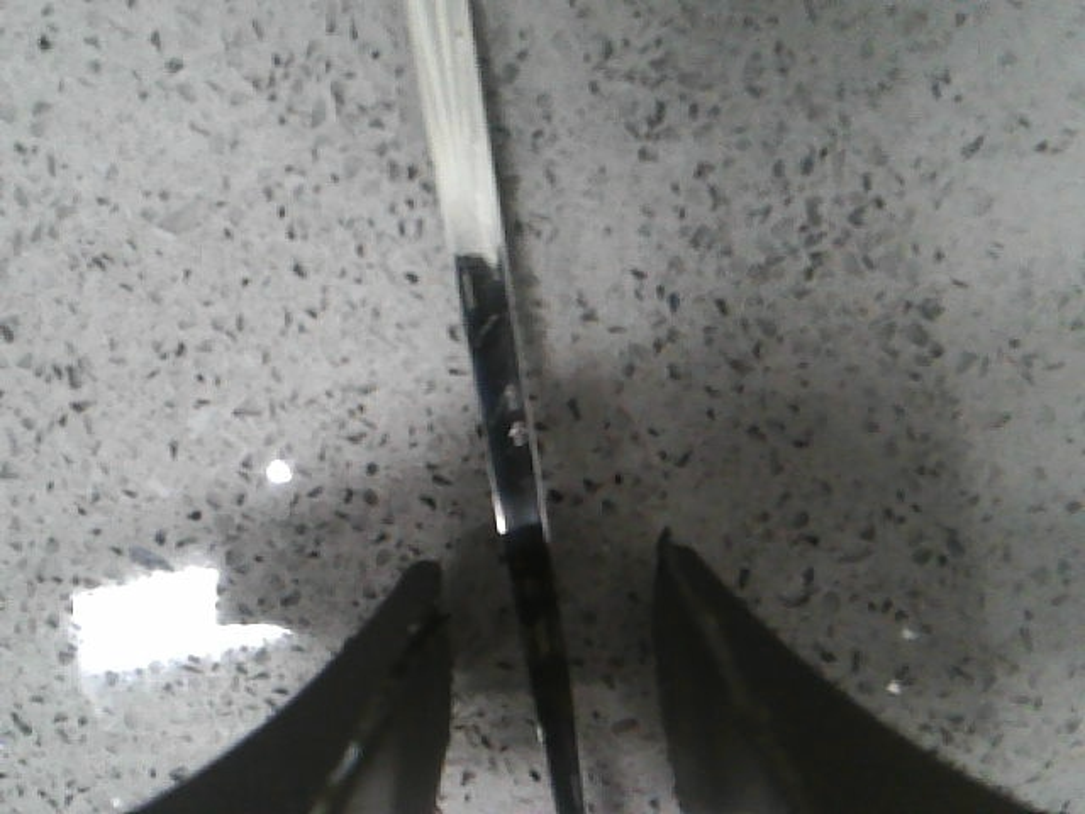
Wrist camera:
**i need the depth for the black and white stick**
About 11.9 cm

